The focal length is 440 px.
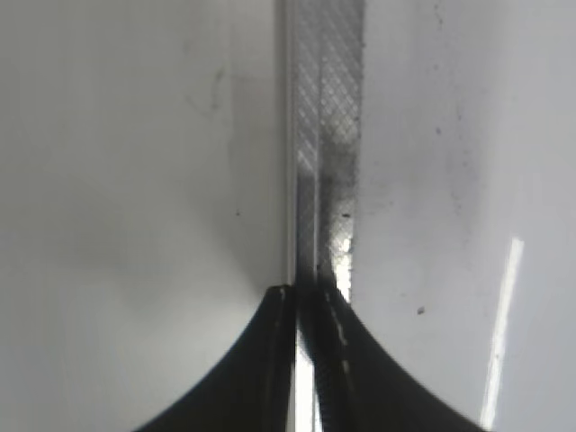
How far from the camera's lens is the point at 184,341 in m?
0.124

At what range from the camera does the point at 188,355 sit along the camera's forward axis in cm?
12.5

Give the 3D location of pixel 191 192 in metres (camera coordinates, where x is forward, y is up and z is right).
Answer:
(0.111, 0.002, -0.024)

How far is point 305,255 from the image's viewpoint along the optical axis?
11.7 centimetres

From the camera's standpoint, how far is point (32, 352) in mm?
119

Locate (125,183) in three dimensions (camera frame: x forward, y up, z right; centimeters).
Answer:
(10.8, 0.4, -4.0)

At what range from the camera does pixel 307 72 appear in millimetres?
105

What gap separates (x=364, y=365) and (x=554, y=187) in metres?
0.083

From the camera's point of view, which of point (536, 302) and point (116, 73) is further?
point (536, 302)

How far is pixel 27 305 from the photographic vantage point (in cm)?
11.4

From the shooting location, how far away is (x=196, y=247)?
0.380 ft

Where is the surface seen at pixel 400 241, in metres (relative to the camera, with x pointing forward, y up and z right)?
(0.122, -0.011, 0.031)

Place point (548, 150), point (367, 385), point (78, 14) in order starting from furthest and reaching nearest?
point (548, 150), point (78, 14), point (367, 385)

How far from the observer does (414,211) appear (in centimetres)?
11.9

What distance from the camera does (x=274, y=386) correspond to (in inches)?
2.94

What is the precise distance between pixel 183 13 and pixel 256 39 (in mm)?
17

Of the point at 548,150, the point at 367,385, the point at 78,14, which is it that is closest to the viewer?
the point at 367,385

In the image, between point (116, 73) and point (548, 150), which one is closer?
point (116, 73)

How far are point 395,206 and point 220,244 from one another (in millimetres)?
48

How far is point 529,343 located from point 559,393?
0.026 m

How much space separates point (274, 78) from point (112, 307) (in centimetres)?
7.3

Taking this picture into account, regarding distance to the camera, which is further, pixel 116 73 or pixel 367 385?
pixel 116 73
